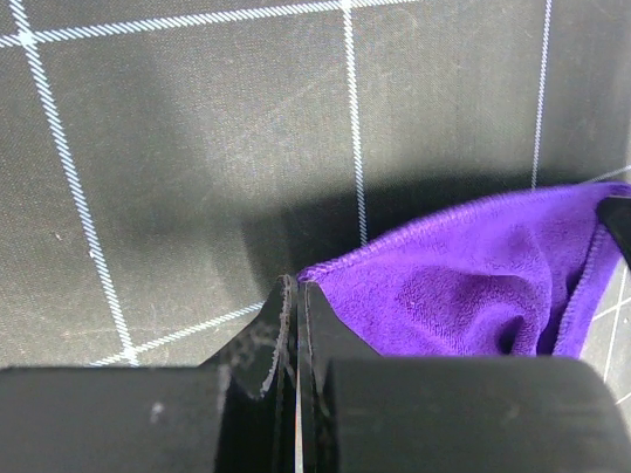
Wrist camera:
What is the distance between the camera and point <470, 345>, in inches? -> 9.3 inches
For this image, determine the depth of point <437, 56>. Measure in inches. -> 7.5 inches
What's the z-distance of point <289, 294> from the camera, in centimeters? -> 12.3 centimeters
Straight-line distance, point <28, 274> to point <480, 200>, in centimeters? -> 19.8 centimeters
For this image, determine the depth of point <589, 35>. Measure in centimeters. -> 23.0 centimeters
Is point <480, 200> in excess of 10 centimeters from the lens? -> yes
